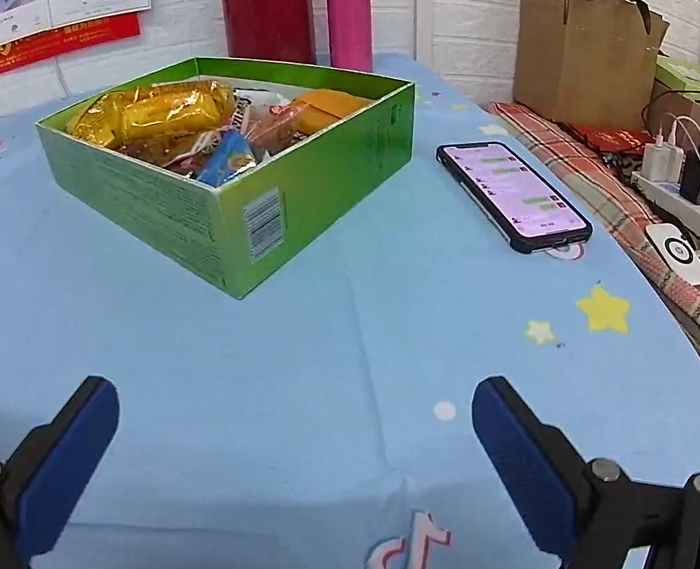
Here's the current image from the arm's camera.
Which of the two, the spot at (391,3) or the spot at (306,390), is further from the camera?
Answer: the spot at (391,3)
Find the distance between the blue table seen at (312,350) and the camera. (in inches)
Answer: 8.1 in
Is the gap between the camera and the spot at (67,446) smaller than 4.8 in? (yes/no)
Answer: yes
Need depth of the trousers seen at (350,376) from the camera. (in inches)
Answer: can't see any trousers
